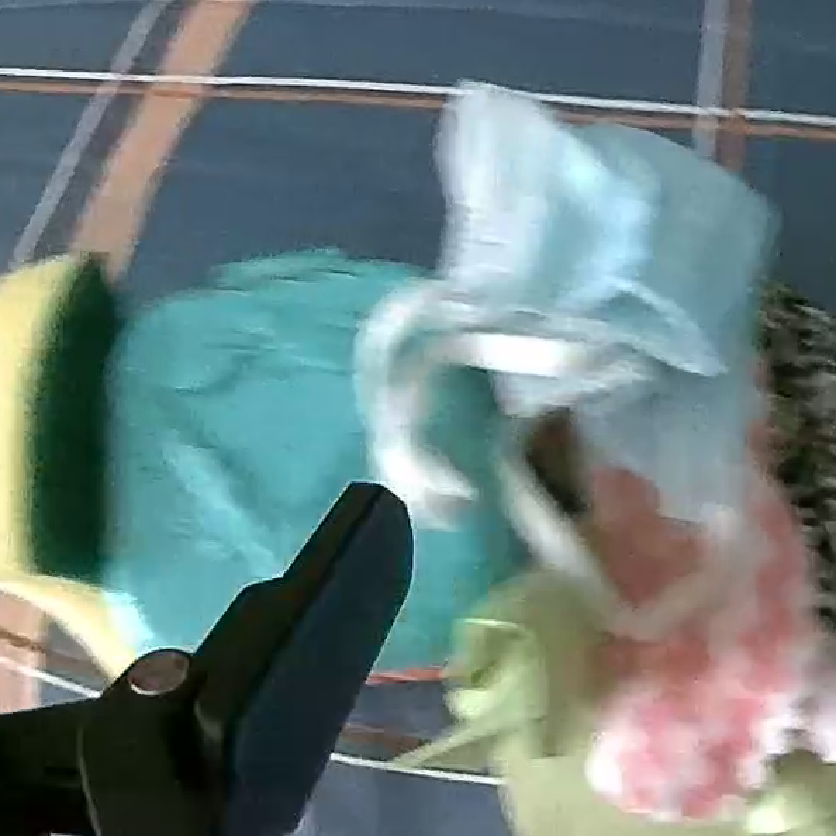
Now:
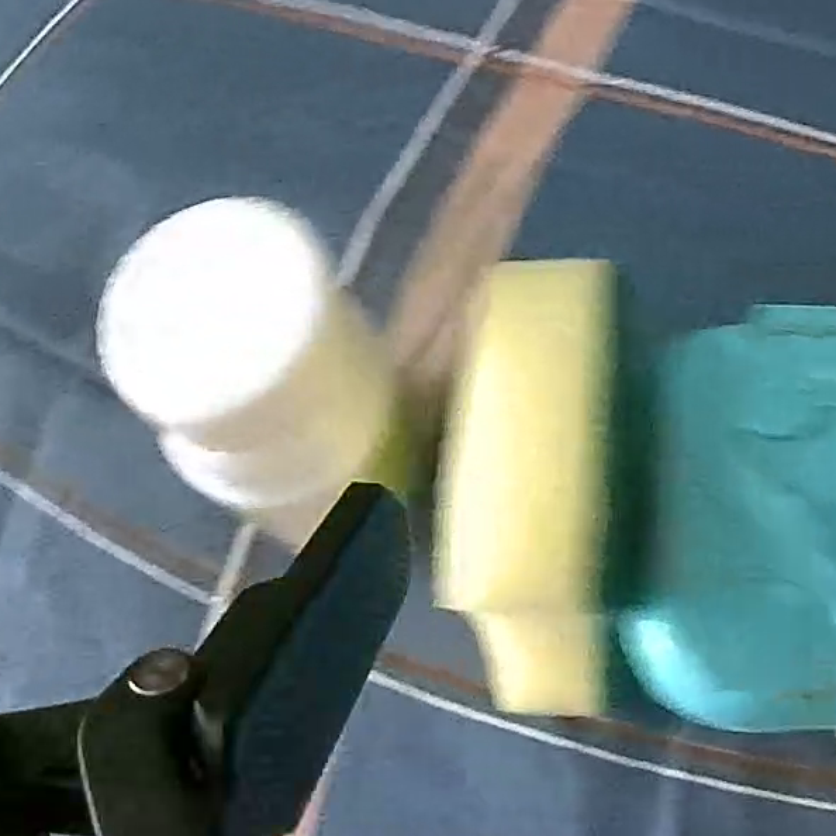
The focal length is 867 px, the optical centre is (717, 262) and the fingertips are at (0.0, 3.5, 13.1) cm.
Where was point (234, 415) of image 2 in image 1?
out of view
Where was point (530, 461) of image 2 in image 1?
out of view
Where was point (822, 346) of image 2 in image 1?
[253, 296]
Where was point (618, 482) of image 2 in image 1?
[40, 453]
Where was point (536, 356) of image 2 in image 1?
out of view
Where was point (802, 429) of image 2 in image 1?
[216, 381]
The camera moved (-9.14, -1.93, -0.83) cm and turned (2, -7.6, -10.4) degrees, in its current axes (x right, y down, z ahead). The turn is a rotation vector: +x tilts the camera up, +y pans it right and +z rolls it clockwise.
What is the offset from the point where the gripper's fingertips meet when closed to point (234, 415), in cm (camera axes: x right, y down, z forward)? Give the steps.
In image 1: out of view, so can't triangulate
Estimated depth ≈ 13.6 cm
Right of the camera ≈ -8.6 cm
Down from the camera ≈ 2.7 cm
From the fingertips = (right, down, depth) − fingertips = (-8.6, 2.7, 13.6) − (0.0, 3.5, 13.1) = (-8.6, -0.8, 0.5) cm
Between the fingers? no
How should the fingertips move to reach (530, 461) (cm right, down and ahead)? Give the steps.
In image 1: out of view, so can't triangulate
Estimated depth ≈ 13.6 cm
Right of the camera = (x − centre x) × depth / focal length = (530 − 717) × 13.6 / 867 = -2.9 cm
Down from the camera = (y − centre y) × depth / focal length = (461 − 262) × 13.6 / 867 = 3.1 cm
From the fingertips = (right, down, depth) − fingertips = (-2.9, 3.1, 13.6) − (0.0, 3.5, 13.1) = (-2.9, -0.4, 0.5) cm
Between the fingers? maybe
